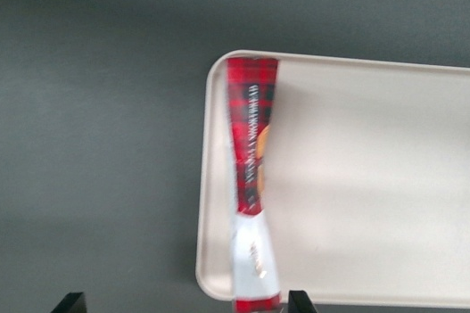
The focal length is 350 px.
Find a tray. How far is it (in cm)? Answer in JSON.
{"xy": [379, 194], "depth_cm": 38.2}
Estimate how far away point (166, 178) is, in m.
0.371
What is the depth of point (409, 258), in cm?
39.5
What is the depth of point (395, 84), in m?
0.363
